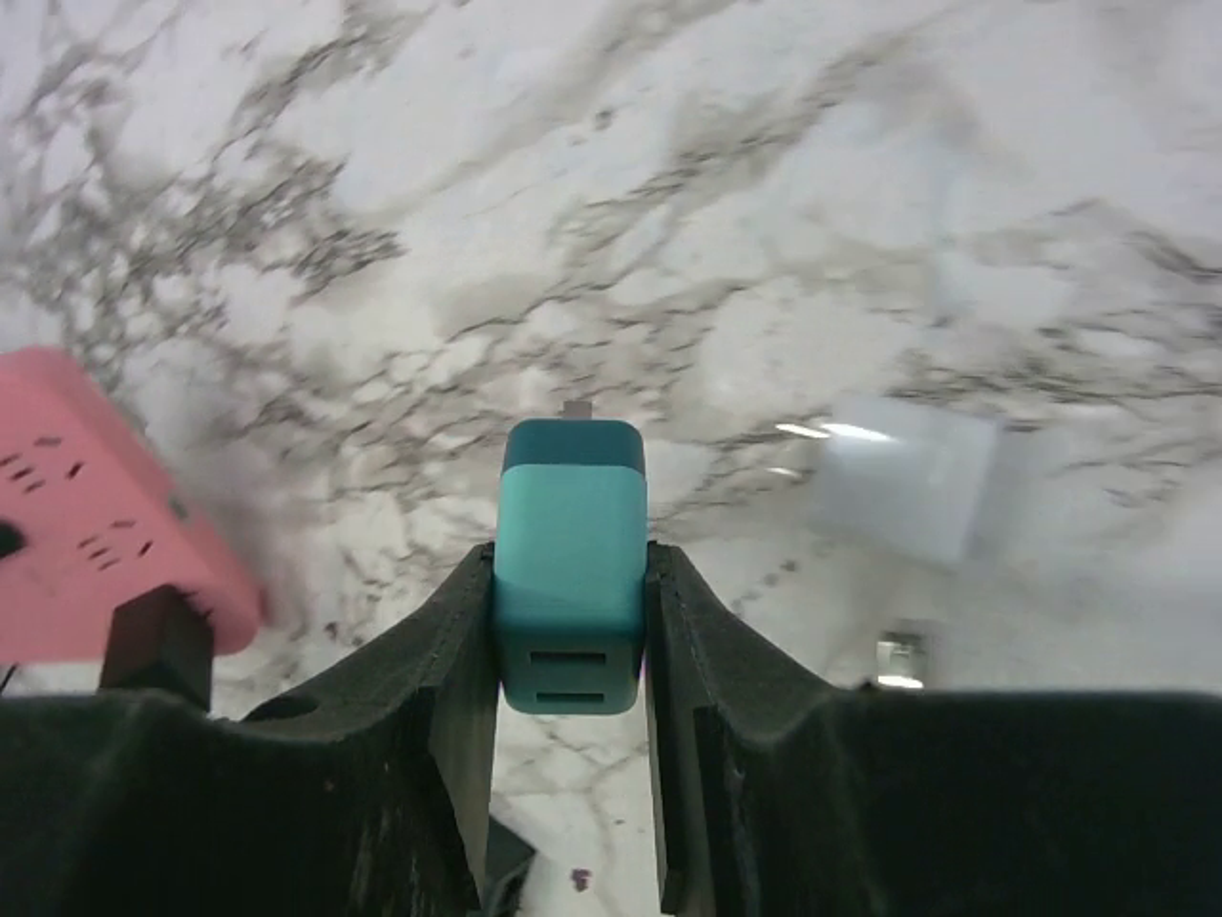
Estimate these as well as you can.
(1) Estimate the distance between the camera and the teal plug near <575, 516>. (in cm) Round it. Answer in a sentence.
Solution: Seen from the camera, the teal plug near <575, 516> lies at a depth of 13 cm.
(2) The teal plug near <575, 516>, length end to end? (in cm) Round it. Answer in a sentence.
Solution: Along its longest axis, the teal plug near <575, 516> measures 5 cm.
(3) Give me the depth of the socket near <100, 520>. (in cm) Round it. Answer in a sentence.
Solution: The socket near <100, 520> has a depth from the camera of 29 cm.
